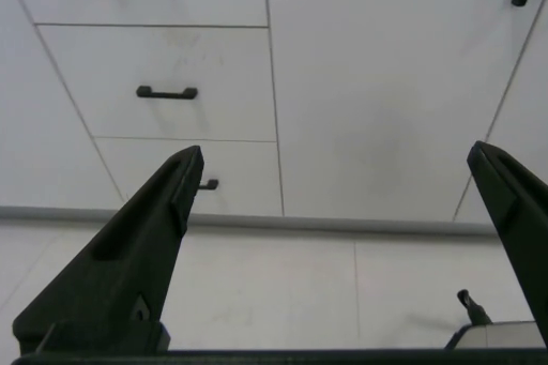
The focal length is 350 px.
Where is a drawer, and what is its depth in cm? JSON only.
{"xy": [113, 59], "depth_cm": 58.4}
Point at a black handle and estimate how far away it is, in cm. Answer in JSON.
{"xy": [145, 91], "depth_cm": 60.6}
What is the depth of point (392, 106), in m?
0.615
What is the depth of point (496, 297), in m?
0.790
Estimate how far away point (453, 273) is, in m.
0.829
